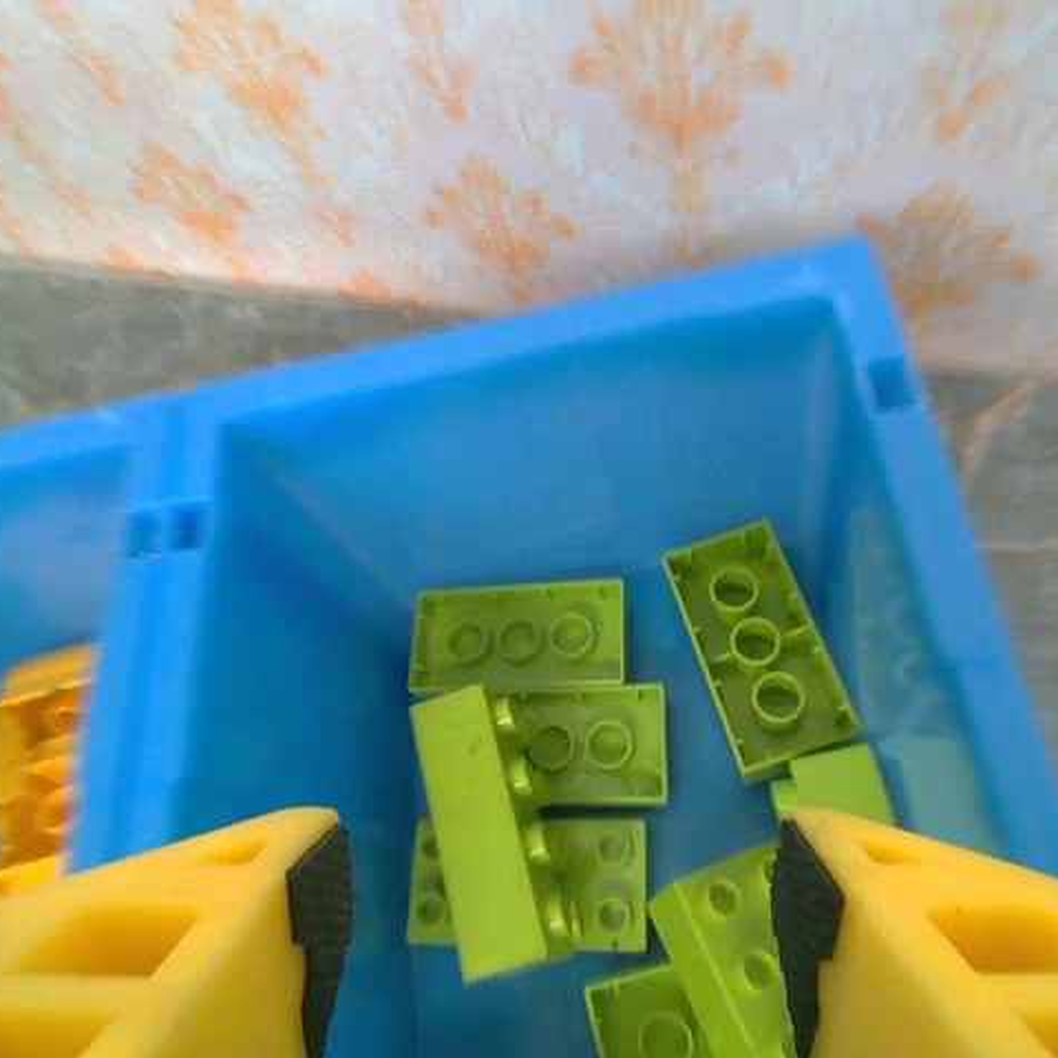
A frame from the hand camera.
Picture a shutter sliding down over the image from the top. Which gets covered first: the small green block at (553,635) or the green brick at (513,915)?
the small green block

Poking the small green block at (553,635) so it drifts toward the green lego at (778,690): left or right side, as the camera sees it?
left

